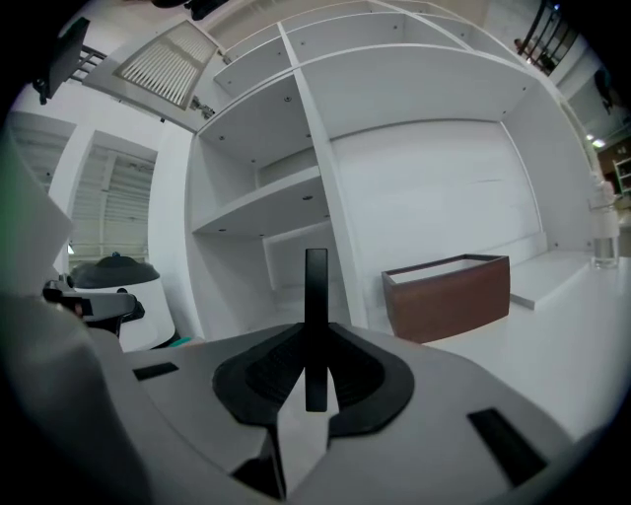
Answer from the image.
How much distance separates the camera from the spot at (319,143) in millimeters? Answer in JSON.

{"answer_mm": 157}

From this vantage point, how far off is the spot at (245,182) in millimeters? Answer in JSON.

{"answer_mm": 398}

Tell me which of the spot at (408,314) and the spot at (277,119) is more distant from the lens. Answer in JSON.

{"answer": "spot at (277,119)"}

From the viewpoint of this shot, is the spot at (222,283) under 200 millimetres away? Answer in JSON.

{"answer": false}

Measure the spot at (408,314) to the spot at (239,270), straight line. Measure in millimeters. Answer in JSON.

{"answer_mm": 356}

What's the range from the camera to the spot at (239,270) in millimeters? Answer in JSON.

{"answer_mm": 338}

